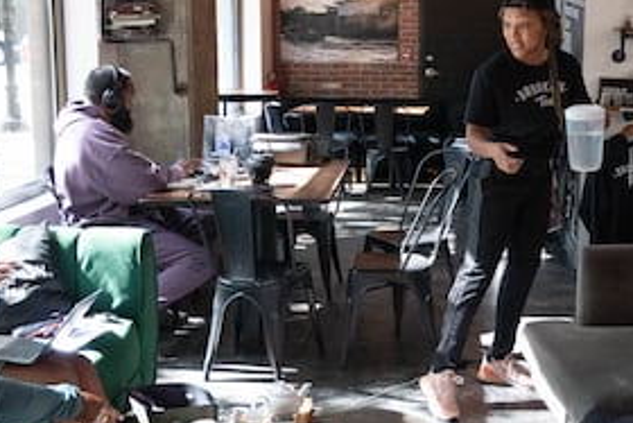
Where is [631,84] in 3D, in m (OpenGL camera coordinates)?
(1.80, 0.72, -5.93)

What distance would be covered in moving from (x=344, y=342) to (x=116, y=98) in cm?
153

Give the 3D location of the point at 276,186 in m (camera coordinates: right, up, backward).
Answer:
(-0.18, 0.12, -4.97)

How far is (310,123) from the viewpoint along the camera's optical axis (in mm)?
9758

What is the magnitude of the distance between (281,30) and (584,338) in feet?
26.4

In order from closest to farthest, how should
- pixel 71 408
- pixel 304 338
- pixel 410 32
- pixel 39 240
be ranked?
1. pixel 71 408
2. pixel 39 240
3. pixel 304 338
4. pixel 410 32

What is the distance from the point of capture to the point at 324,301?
5721 millimetres

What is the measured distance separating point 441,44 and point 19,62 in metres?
5.83

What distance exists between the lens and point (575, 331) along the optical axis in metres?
3.61

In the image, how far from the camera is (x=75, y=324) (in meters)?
3.54

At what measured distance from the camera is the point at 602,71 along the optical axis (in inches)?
235

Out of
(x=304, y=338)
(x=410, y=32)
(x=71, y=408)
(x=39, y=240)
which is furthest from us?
(x=410, y=32)

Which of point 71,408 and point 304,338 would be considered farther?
point 304,338

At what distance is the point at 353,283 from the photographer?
4.67 metres

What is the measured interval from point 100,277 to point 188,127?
9.50 ft

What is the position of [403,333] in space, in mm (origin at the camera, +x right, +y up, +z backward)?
(425, -593, -5114)

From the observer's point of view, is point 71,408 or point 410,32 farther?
point 410,32

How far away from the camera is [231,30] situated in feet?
33.9

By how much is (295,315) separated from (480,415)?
5.46 ft

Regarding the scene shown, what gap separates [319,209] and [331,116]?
4.19 m

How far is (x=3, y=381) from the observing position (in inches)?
91.1

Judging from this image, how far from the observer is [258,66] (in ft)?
34.9
